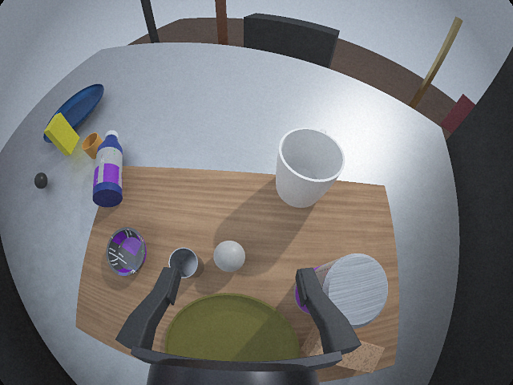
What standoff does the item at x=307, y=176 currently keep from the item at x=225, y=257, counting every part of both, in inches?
3.7
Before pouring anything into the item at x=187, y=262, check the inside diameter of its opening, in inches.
1.4
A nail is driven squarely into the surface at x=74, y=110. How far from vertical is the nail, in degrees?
1
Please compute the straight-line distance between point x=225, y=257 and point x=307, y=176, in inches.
7.4
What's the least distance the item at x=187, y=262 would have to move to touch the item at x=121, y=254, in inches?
1.9
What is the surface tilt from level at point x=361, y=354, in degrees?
0
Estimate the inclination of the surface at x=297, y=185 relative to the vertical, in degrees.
2
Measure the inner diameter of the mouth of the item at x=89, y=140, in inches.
1.8
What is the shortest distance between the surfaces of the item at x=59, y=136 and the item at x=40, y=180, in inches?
3.0
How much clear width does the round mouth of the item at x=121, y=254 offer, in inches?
2.6
